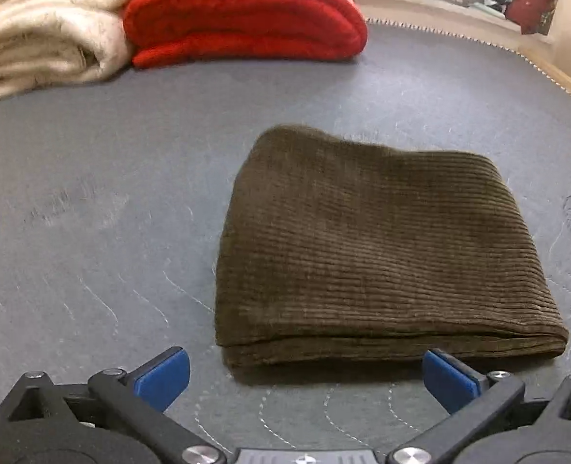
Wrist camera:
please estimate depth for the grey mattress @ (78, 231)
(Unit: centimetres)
37
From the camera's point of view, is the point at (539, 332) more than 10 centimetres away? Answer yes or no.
Yes
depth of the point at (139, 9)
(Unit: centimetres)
61
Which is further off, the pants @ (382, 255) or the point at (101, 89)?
point at (101, 89)
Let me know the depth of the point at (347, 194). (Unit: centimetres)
32
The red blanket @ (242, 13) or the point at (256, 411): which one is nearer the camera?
point at (256, 411)
